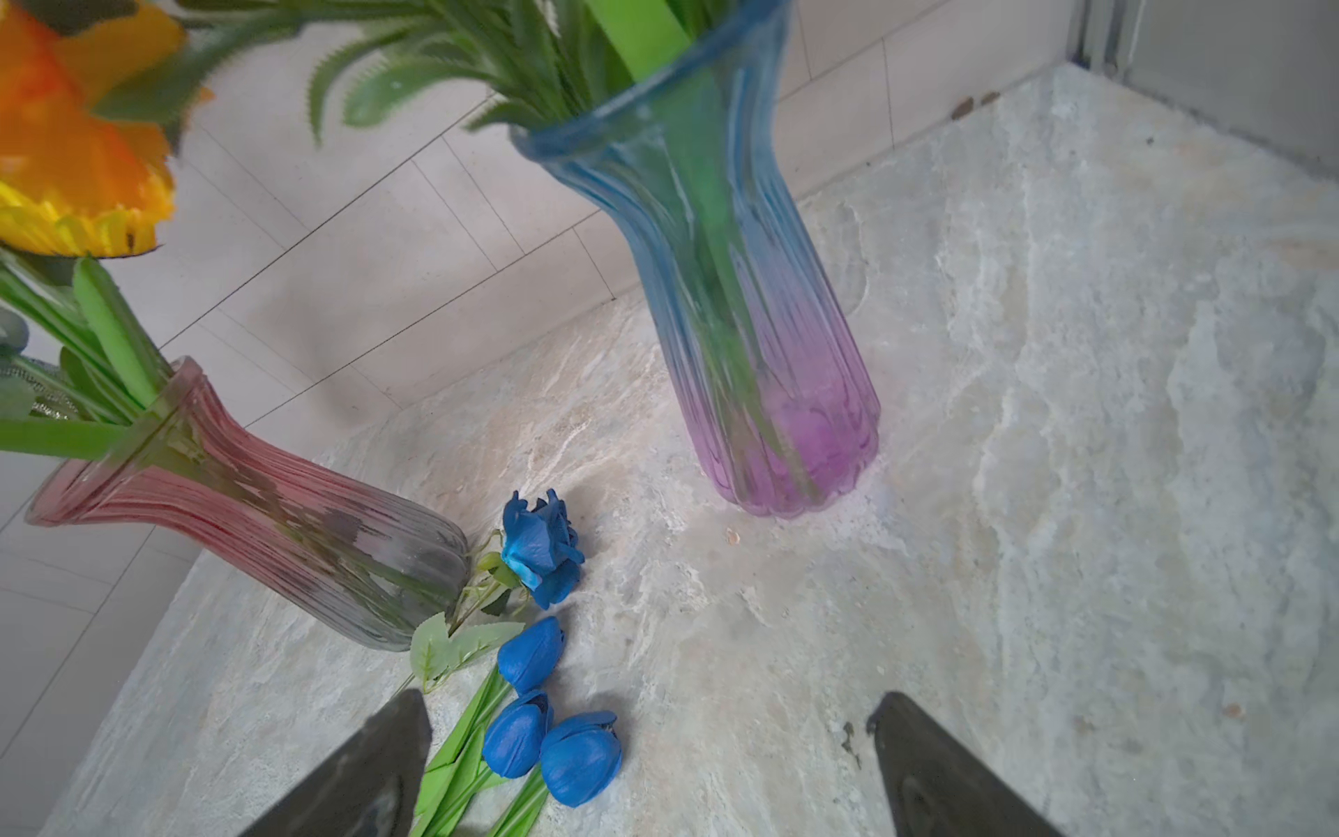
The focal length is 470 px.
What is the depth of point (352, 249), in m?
0.48
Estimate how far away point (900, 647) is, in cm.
22.5
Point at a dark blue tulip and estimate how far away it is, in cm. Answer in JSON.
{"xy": [527, 658], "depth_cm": 28.9}
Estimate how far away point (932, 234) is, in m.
0.36
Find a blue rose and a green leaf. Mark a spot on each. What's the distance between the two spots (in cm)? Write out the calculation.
Blue rose: pixel (541, 553), depth ≈ 30.1 cm
Green leaf: pixel (155, 97), depth ≈ 11.7 cm
Offset across the image ≈ 15.8 cm
Depth offset = 30.1 - 11.7 = 18.4 cm
Straight-line distance = √(offset across the image² + depth offset²) = √(15.8² + 18.4²) = 24.3 cm
